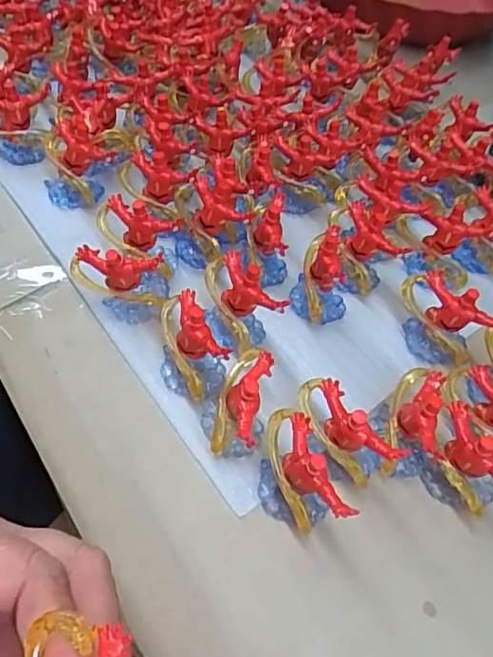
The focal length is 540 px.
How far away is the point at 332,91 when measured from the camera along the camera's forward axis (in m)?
0.412

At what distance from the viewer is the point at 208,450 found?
28.4 centimetres

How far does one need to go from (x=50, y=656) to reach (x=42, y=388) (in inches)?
6.25

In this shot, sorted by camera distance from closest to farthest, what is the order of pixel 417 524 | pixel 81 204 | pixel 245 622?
pixel 245 622 → pixel 417 524 → pixel 81 204

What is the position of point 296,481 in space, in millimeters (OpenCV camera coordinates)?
(22, 69, 250)

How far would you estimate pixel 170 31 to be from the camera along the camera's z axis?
0.418 metres

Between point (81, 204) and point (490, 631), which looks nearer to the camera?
point (490, 631)

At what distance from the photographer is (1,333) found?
12.38 inches

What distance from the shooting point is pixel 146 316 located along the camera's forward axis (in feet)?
1.034

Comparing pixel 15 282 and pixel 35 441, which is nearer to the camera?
pixel 35 441

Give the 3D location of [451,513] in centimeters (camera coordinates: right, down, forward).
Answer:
(10.5, 9.4, 28.3)

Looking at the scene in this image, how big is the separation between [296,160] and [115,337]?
161mm

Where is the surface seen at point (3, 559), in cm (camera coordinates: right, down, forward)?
(-7.9, 7.5, 17.8)

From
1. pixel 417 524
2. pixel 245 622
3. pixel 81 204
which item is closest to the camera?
pixel 245 622

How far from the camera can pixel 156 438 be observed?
0.287 m

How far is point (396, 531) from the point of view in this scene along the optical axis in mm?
277

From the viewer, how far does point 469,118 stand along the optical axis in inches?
15.52

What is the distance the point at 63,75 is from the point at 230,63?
0.404 feet

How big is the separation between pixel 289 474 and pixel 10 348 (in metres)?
0.176

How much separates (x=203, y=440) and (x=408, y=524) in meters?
0.112

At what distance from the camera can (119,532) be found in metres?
0.266

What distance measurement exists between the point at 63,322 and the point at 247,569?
0.169 meters
